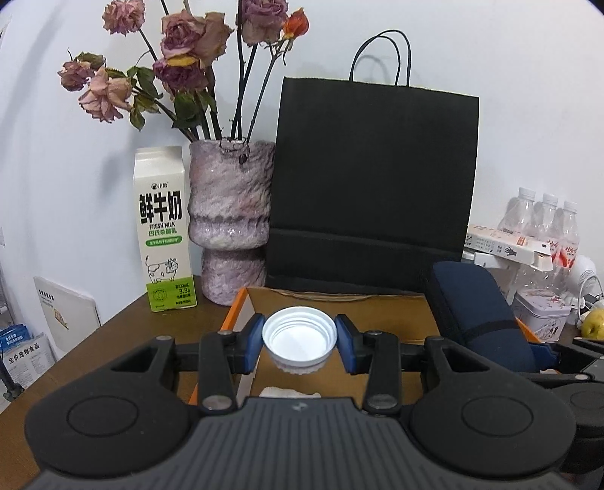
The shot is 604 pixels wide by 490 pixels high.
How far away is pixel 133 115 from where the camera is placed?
0.925ft

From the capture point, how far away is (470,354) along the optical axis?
7.9 centimetres

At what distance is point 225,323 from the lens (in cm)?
24.2

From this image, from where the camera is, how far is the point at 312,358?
0.394ft

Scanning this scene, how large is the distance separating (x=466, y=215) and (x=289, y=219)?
0.223m

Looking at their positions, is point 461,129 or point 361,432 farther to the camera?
point 461,129

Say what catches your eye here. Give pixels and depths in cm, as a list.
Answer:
- black paper bag [374,185]: 32.2 cm
- open cardboard box [396,313]: 32.4 cm
- white ribbed screw cap [299,336]: 13.0 cm
- milk carton [162,230]: 34.3 cm

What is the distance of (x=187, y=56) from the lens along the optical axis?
222 millimetres

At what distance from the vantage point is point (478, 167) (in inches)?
15.10

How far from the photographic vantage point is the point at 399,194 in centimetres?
31.8

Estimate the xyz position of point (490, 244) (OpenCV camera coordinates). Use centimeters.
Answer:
(24.9, -0.9, 31.1)

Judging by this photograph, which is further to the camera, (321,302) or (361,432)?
(321,302)

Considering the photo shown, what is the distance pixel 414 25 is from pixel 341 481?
53.8 cm

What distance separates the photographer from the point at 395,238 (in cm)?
33.4

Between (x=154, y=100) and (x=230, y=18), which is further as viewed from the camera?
(x=230, y=18)

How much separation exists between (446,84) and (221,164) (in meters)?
0.373

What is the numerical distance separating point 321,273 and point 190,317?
19.3 cm

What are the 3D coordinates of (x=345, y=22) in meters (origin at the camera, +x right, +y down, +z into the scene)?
(0.074, -0.378, 0.347)
